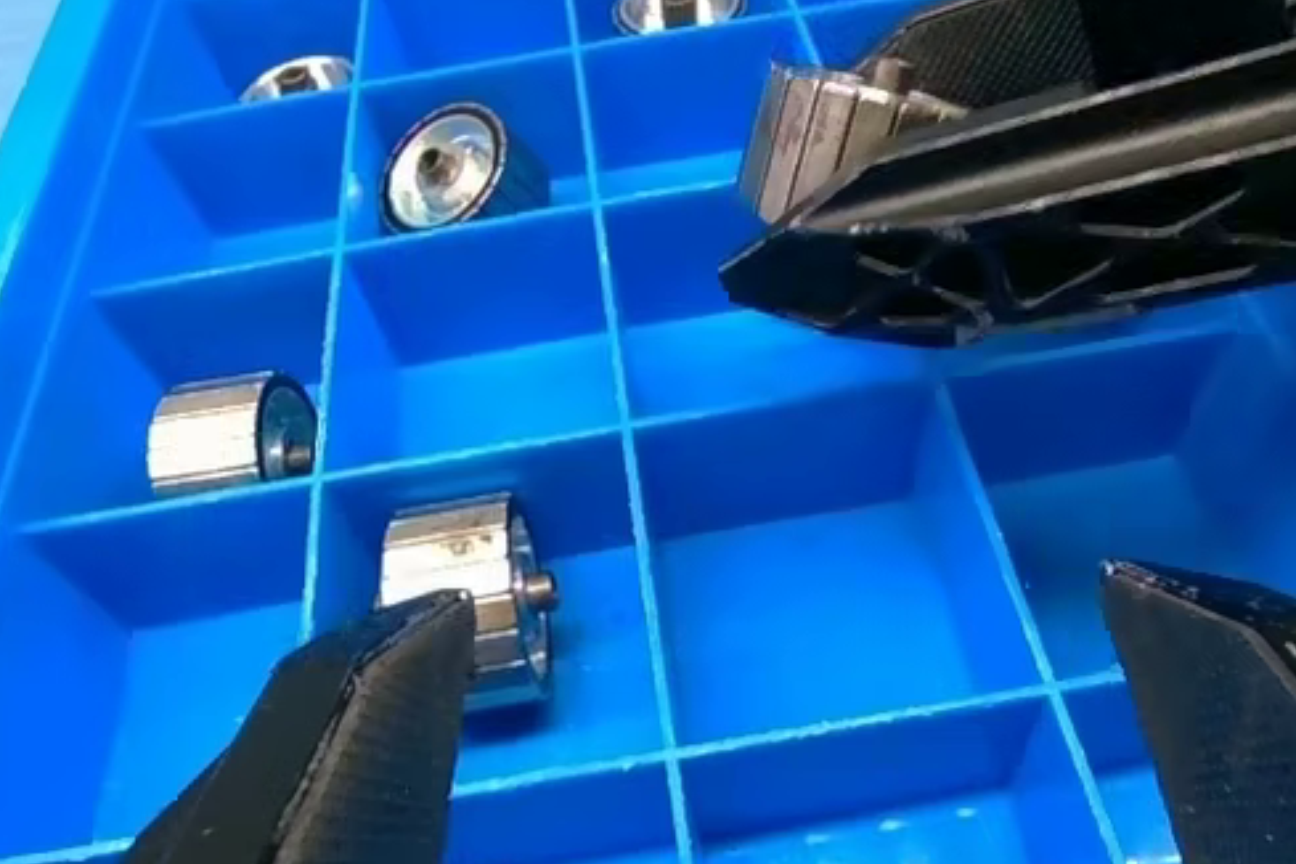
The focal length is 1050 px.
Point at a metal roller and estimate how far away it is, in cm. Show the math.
Position in the image: (825, 117)
Opposite edges: (743, 161), (909, 67)
Span in the image = √((909 - 743)² + (161 - 67)²) = 191 px
Actual span ≈ 2.9 cm
Depth = focal length × actual span / span in the image = 1050 × 2.9 / 191 = 15.9 cm
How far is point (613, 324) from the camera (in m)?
0.188
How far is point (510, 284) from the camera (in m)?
0.209
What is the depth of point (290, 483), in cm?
16.6
